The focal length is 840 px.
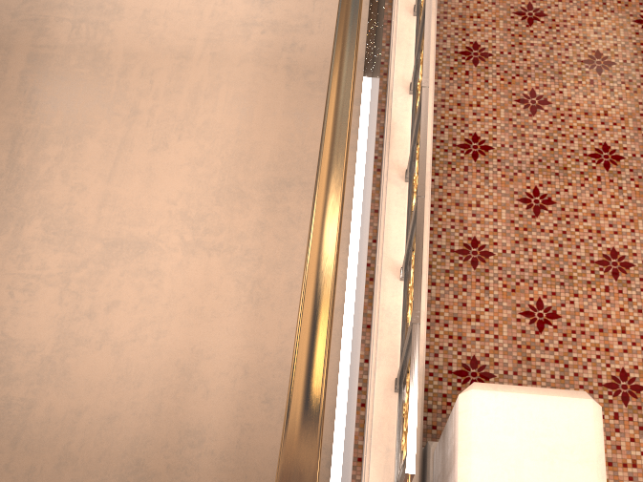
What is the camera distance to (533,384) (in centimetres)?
315

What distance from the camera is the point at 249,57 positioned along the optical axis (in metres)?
8.04

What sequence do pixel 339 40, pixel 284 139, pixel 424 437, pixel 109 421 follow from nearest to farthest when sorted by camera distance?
pixel 424 437 → pixel 339 40 → pixel 109 421 → pixel 284 139

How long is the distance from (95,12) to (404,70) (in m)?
5.51

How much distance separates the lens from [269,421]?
20.2 feet

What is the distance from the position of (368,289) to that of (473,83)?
1.18 m

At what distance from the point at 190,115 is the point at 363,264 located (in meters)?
4.03

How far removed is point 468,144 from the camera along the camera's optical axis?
375 cm

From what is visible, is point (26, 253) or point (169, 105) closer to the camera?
point (26, 253)

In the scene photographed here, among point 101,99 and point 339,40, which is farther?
point 101,99

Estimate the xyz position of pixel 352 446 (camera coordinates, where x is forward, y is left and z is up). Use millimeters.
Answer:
(3281, -122, -815)

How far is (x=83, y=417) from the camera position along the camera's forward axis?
6148 millimetres

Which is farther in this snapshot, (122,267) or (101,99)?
(101,99)

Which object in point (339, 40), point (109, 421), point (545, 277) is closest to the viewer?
point (545, 277)

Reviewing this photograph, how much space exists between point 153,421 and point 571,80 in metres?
3.84

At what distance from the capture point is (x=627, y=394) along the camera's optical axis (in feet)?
10.3

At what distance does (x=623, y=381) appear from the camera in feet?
10.4

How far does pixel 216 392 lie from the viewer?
6.27 meters

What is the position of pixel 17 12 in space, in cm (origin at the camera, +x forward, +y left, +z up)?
(830, 291, 217)

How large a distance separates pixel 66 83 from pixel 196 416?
3498 mm

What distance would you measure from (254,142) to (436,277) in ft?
14.3

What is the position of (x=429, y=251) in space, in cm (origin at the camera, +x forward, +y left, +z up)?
(346, -44, -5)

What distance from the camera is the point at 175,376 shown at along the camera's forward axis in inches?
249
